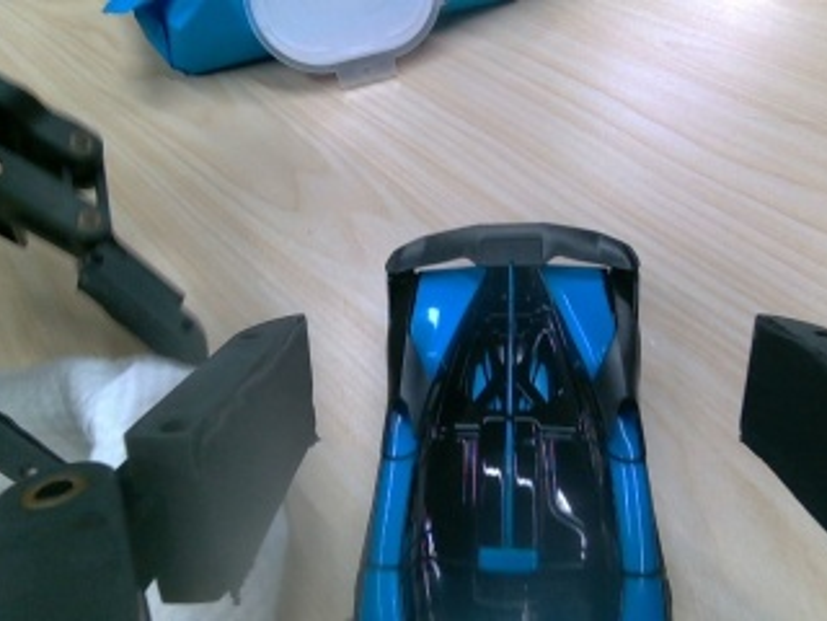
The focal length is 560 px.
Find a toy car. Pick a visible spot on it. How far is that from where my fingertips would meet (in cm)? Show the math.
Where the fingertips would meet: pixel (521, 342), depth ≈ 11.2 cm
Toy car: pixel (512, 526), depth ≈ 10.9 cm
Forward = object depth - fingertip depth = 10.9 - 11.2 = -0.3 cm
Right of the fingertips ≈ -0.2 cm
Down from the fingertips ≈ 3.5 cm
Straight-line distance = √(forward² + right² + down²) = √((-0.3)² + (-0.2)² + 3.5²) = 3.5 cm
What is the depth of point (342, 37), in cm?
25.2
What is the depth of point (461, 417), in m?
0.125
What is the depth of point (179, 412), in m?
0.065
